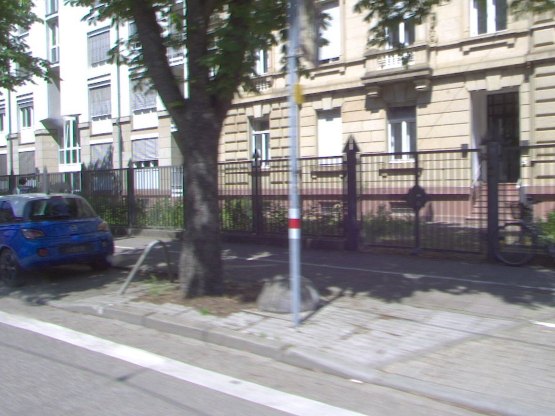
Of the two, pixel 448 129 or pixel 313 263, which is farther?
pixel 448 129

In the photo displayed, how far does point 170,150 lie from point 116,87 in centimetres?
537

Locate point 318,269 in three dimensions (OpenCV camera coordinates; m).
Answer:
(0.71, 1.01, 7.92)

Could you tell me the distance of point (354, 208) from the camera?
31.5 ft

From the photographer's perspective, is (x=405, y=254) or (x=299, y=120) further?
(x=299, y=120)

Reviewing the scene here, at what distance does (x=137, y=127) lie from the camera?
24.9m

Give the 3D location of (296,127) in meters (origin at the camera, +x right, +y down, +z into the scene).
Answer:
(0.77, -2.97, 17.79)

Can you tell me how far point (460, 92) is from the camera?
44.9 ft

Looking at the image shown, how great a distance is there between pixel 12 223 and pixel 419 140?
11129 mm

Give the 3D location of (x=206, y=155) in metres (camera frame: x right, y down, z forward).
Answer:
(-0.91, -0.67, 6.28)

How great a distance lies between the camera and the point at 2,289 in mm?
8182

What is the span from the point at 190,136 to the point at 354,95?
36.4ft

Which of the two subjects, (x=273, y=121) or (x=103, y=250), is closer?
(x=103, y=250)

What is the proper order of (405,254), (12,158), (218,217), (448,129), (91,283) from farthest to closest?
(12,158)
(448,129)
(405,254)
(91,283)
(218,217)

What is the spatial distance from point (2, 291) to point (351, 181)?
6254 millimetres

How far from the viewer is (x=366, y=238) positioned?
445 inches

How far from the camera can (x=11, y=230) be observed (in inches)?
334

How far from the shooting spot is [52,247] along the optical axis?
27.8 ft

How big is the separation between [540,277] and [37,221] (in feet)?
26.8

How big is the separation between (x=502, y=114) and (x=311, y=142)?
7.61m

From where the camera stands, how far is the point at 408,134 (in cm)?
1545

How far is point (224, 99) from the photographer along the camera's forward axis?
6.43 metres

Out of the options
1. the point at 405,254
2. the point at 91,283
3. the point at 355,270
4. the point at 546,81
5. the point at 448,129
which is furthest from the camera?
the point at 448,129
